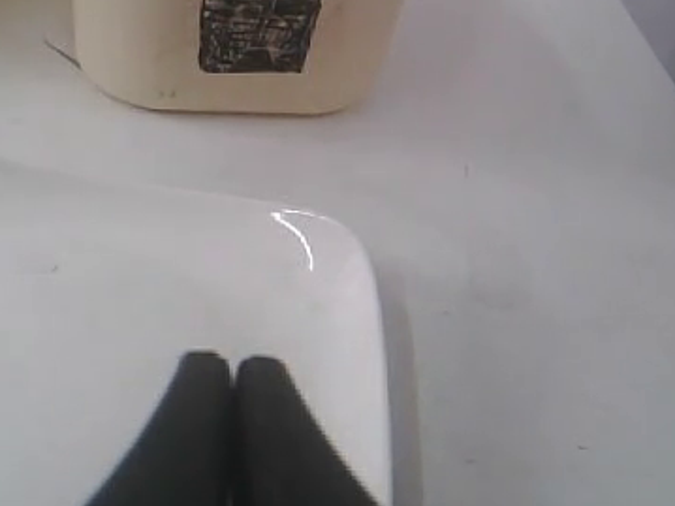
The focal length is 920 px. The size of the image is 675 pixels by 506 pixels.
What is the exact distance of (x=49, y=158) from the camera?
39.6 cm

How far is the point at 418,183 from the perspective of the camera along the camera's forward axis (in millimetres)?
428

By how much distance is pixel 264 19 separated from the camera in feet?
1.31

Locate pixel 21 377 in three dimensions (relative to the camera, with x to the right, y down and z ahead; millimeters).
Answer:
(-103, 41, 300)

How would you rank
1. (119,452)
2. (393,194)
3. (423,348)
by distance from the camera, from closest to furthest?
(119,452) < (423,348) < (393,194)

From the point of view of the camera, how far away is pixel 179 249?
1.173ft

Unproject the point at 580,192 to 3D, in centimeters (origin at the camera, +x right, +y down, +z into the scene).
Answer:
(11.1, -2.9, 44.4)

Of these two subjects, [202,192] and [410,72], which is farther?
[410,72]

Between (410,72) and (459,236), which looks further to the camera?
(410,72)

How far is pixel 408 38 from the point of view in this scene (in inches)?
21.25

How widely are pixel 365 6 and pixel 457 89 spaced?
10.9 cm

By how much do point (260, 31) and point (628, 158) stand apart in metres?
0.20

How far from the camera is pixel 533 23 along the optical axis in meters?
0.58

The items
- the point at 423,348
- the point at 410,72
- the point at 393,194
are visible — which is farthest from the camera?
the point at 410,72

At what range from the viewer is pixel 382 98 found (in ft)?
1.58

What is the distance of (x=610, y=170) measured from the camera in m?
0.46

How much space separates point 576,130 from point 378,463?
0.26m

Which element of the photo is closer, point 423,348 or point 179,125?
point 423,348

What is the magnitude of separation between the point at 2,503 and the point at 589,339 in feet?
0.72

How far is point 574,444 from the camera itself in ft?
1.07

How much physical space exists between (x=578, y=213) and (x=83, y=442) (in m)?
0.25

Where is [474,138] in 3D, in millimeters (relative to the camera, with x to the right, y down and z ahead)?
(67, -57, 466)

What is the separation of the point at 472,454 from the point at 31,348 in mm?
150
